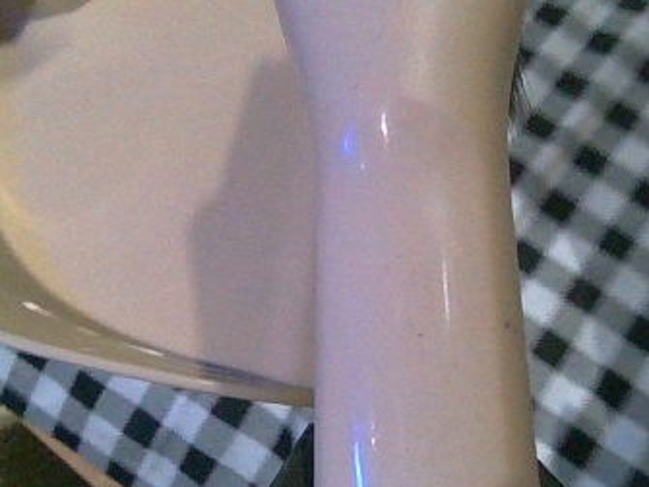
how far away is the surface at (x=124, y=64) from the camera in this shot
(Unit: mm) Digits only. Answer: 211
What depth would a depth sensor at the camera report for the surface at (x=204, y=231)? (Unit: mm) Digits only. Answer: 194
Is the surface at (x=473, y=425) nearer than 40 millimeters to the camera or not? Answer: No.
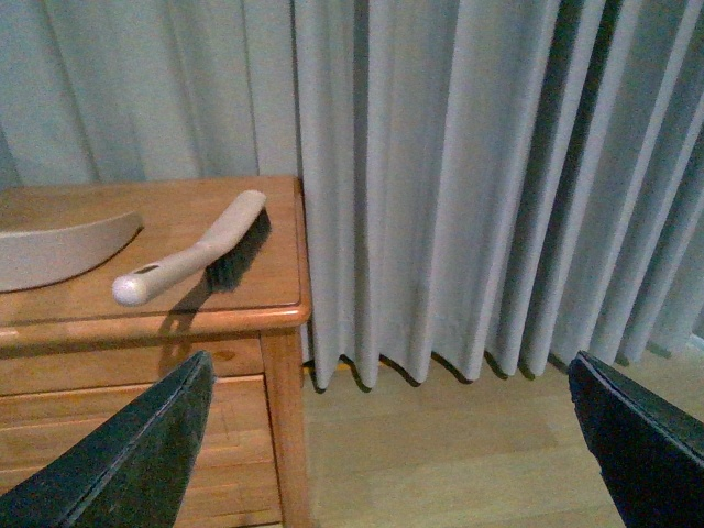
how far away is the surface at (x=595, y=213) from the camera in this shot
(Unit: mm) Digits only. Answer: 885
What depth would a depth sensor at the camera report for the surface at (x=21, y=87)? (Unit: mm) Digits only. Answer: 681
Is the surface at (x=601, y=329) nearer than 2000 millimeters to the camera or not? Answer: Yes.
